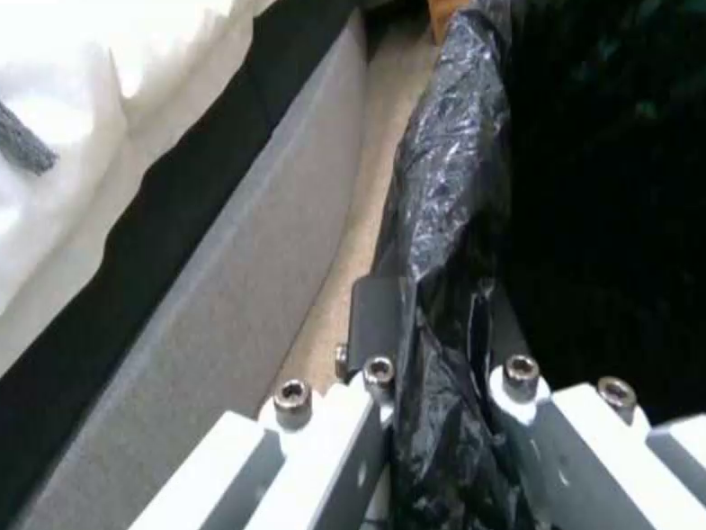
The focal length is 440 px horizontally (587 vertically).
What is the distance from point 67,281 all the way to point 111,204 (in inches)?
2.44

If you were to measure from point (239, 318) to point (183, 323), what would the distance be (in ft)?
0.264

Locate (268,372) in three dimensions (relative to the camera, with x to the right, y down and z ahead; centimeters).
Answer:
(-11.0, 10.6, 58.7)

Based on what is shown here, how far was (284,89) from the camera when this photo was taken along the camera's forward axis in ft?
2.268

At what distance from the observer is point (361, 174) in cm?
88.6

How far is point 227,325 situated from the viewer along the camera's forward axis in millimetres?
525

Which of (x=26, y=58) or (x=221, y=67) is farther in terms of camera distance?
(x=221, y=67)

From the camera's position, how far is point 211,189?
535mm

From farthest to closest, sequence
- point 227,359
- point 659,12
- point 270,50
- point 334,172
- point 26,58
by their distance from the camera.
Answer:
1. point 334,172
2. point 270,50
3. point 227,359
4. point 26,58
5. point 659,12

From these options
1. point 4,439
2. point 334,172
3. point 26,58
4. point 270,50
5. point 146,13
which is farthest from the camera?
point 334,172

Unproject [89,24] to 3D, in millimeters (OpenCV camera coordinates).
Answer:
(-190, -130, 328)

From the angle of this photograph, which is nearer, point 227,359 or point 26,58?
point 26,58

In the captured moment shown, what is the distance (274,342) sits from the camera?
597mm

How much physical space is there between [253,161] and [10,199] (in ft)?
1.132

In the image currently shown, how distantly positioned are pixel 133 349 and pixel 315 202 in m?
0.329

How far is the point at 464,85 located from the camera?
0.108 meters

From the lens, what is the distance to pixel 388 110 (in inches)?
40.77

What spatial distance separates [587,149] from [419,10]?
54.21 inches

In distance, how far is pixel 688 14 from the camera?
14.5 cm

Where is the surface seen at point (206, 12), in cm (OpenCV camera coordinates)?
(-14.2, -18.5, 43.8)

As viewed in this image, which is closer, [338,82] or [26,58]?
[26,58]

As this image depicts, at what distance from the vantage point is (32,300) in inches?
12.56
